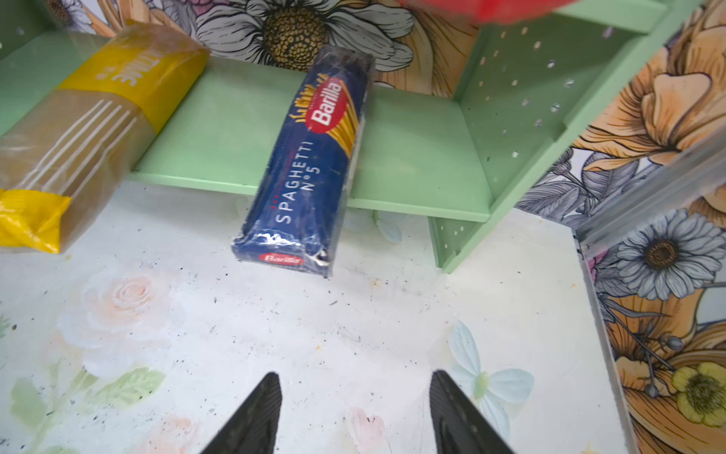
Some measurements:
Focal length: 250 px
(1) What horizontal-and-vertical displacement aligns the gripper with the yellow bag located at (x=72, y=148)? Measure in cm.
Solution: 18.3 to the left, then 6.3 up
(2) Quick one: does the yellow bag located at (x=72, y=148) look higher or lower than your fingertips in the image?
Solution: higher
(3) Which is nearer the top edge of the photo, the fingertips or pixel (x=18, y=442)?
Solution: the fingertips
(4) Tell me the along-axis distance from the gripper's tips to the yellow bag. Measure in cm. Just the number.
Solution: 11.4
